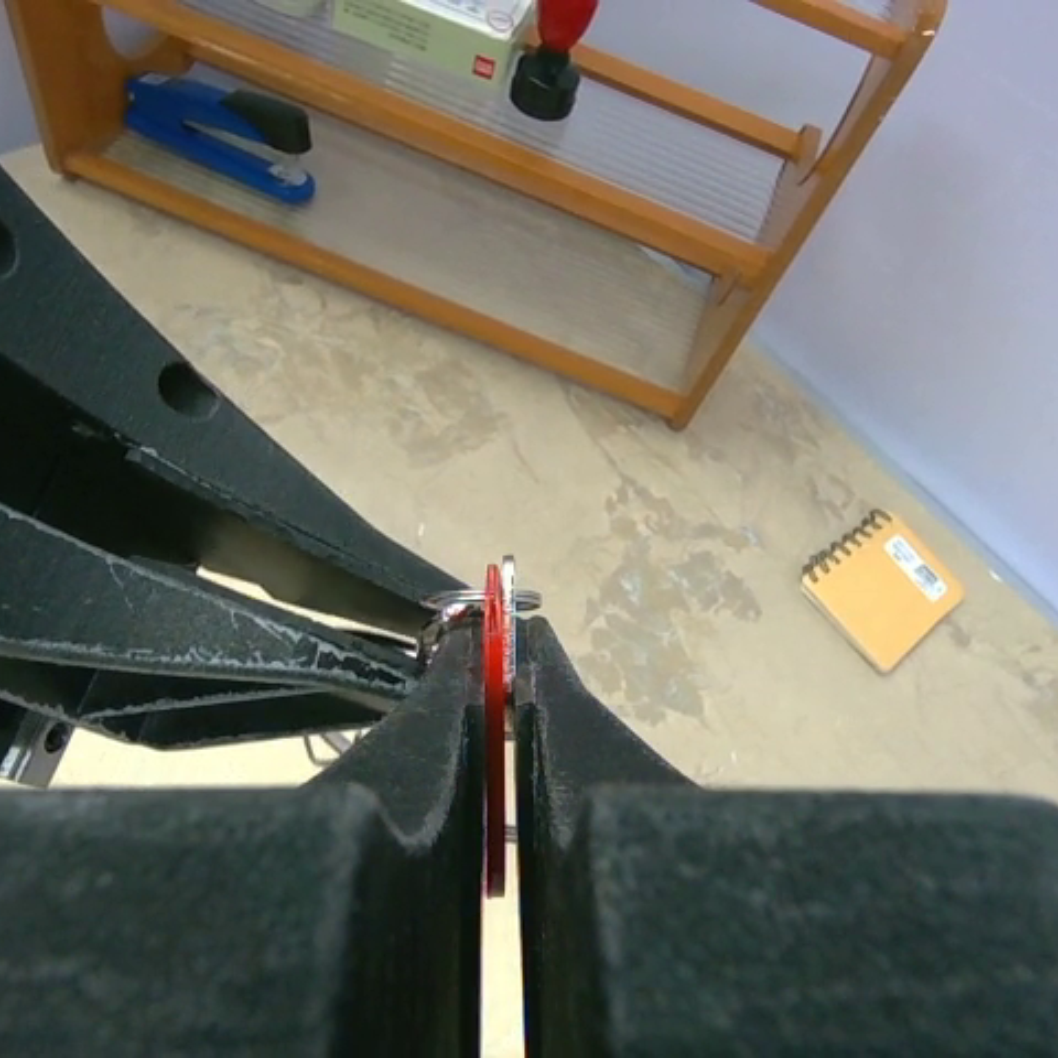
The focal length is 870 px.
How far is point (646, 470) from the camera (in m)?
0.608
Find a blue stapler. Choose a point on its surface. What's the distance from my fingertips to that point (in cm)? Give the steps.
Where the fingertips would meet: pixel (501, 632), depth ~ 15.0 cm
Blue stapler: pixel (212, 126), depth ~ 63.6 cm
Forward = object depth - fingertip depth = 63.6 - 15.0 = 48.6 cm
Right of the fingertips ~ -21.8 cm
Down from the fingertips ~ -32.2 cm
Straight-line distance = sqrt(forward**2 + right**2 + down**2) = sqrt(48.6**2 + (-21.8)**2 + (-32.2)**2) = 62.2 cm
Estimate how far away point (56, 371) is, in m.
0.117
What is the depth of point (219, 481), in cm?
13.4
